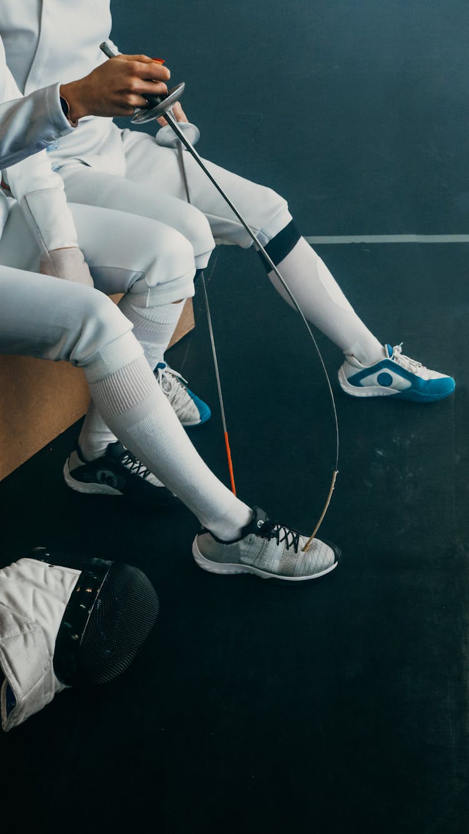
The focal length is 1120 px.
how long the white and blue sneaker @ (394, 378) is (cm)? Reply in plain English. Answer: 25 cm, roughly.
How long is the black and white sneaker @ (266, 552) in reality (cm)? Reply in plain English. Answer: I'd put the black and white sneaker @ (266, 552) at 27 cm.
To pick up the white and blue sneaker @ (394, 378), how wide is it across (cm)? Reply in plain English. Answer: Somewhere near 11 cm.
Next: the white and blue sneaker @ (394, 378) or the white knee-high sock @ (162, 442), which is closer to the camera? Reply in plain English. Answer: The white knee-high sock is closer.
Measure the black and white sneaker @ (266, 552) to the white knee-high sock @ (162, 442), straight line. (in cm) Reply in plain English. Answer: Approximately 31 cm.
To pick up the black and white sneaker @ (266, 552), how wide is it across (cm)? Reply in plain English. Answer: 12 cm wide.
